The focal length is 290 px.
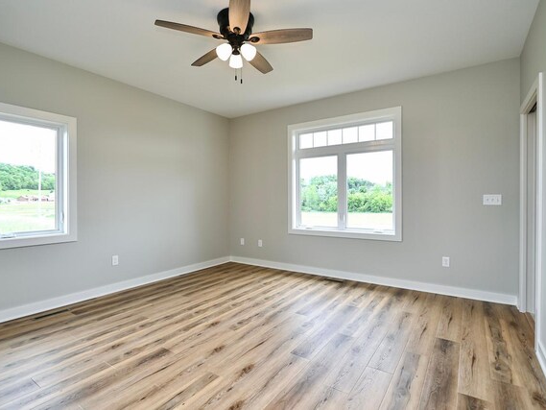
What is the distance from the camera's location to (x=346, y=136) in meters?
4.55

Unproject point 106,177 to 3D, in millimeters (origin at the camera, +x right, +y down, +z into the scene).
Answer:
(-2166, -362, 3752)

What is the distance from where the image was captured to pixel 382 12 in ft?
8.21

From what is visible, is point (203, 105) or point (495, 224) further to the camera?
point (203, 105)

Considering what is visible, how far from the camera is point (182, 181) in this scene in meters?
4.80

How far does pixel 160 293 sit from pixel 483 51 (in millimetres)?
4675

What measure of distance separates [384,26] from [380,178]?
2.05m

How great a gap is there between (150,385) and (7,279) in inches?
86.6

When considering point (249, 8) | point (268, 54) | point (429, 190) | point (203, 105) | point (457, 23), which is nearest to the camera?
point (249, 8)

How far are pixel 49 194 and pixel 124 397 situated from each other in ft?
8.68

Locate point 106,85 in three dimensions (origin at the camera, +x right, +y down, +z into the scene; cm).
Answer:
(-215, -153, 371)

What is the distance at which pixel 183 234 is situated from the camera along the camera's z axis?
190 inches

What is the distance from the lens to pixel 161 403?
173cm

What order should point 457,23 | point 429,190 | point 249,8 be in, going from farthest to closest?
point 429,190 > point 457,23 > point 249,8

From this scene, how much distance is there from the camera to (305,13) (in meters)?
2.50

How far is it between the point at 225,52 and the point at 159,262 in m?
3.20

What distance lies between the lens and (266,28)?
272cm

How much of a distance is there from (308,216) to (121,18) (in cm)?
362

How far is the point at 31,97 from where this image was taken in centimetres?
307

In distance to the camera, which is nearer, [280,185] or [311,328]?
[311,328]

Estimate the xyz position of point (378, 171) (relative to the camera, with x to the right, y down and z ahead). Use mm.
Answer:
(1517, -484, 4256)

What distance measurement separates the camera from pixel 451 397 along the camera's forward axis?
1823 mm
